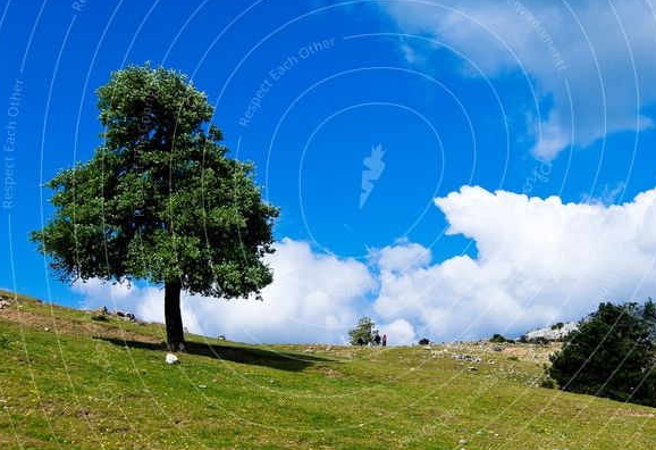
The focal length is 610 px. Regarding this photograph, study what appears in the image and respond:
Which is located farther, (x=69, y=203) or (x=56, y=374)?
(x=69, y=203)

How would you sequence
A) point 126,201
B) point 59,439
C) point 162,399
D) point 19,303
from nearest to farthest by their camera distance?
1. point 59,439
2. point 162,399
3. point 126,201
4. point 19,303

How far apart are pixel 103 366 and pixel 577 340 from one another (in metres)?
44.6

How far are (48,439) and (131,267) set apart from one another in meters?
21.3

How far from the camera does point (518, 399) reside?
3494 centimetres

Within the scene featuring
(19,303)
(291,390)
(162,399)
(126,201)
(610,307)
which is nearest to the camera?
(162,399)

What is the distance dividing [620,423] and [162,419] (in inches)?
961

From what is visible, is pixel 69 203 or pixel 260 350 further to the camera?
pixel 260 350

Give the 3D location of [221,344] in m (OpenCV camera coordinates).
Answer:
(-8.70, 9.86, 51.33)

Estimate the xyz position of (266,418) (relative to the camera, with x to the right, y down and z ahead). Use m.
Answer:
(-2.26, 7.14, 22.93)

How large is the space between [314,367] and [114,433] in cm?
2301

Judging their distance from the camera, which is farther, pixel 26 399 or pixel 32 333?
pixel 32 333

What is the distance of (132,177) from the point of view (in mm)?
39027

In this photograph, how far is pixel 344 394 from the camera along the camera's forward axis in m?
31.7

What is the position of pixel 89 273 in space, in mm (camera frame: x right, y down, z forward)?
(-15404, 3093, 40744)

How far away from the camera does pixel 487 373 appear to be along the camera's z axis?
54.0m

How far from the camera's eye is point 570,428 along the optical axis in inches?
1154

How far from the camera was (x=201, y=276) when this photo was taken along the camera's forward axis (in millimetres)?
37904

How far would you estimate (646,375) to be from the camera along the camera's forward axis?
167 feet

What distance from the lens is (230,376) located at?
104 feet

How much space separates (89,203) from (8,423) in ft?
73.7

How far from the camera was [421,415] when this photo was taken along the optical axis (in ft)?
91.7

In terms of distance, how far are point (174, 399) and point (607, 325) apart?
4785 cm
